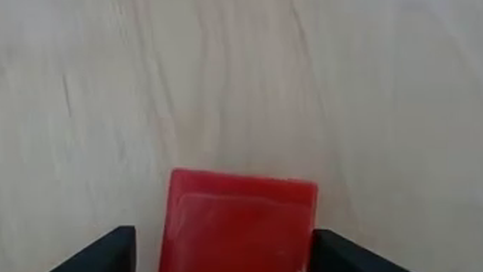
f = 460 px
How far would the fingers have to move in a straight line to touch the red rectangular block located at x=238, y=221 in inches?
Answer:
0.4 in
